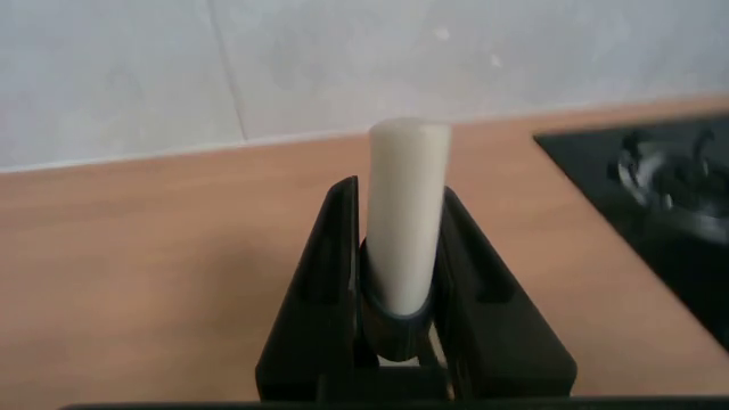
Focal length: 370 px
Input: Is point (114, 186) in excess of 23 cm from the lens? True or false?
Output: True
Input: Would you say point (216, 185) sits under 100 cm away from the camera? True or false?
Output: True
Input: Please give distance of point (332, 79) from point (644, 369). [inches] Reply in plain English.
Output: The segment joining point (332, 79) and point (644, 369) has a length of 23.0 in.
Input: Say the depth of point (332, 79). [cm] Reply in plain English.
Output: The camera is separated from point (332, 79) by 63.6 cm.
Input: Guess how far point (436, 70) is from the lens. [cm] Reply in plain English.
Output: The distance from the camera to point (436, 70) is 66.6 cm.
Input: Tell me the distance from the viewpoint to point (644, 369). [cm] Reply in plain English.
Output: Relative to the camera, point (644, 369) sits at a depth of 38.4 cm.
